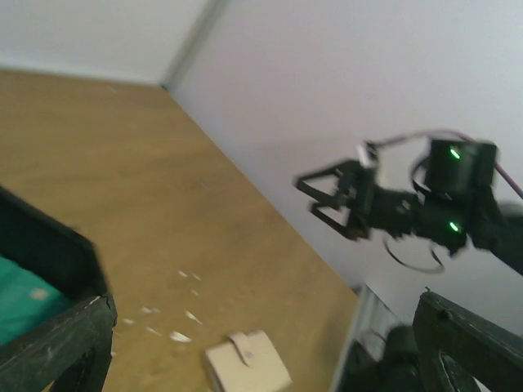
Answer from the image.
The teal credit card @ x=29, y=301 has a depth from the camera of 0.293 meters.
The forward offset of the beige card holder @ x=246, y=363 from the gripper's fingertips along the gripper's axis is 0.201 meters.
Judging by the wrist camera, the tool tip reaches alignment with the beige card holder @ x=246, y=363 by moving down.
